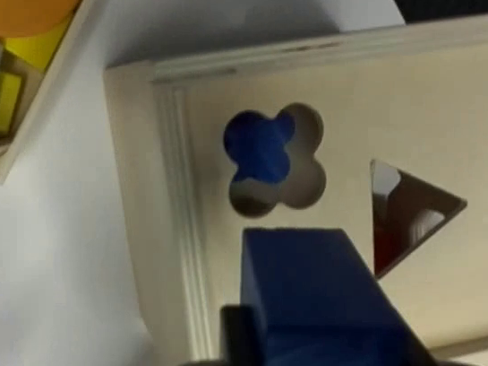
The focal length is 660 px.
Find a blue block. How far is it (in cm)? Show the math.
Location: (330, 326)
Endpoints: (259, 336), (407, 336)
Size in the image = 407 − 259 = 148 px
Actual size ≈ 3.2 cm
Depth = focal length × actual size ÷ size in the image = 660 × 3.2 ÷ 148 = 14.3 cm
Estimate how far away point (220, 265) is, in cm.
25.7
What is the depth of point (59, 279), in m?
0.36
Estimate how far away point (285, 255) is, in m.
0.17
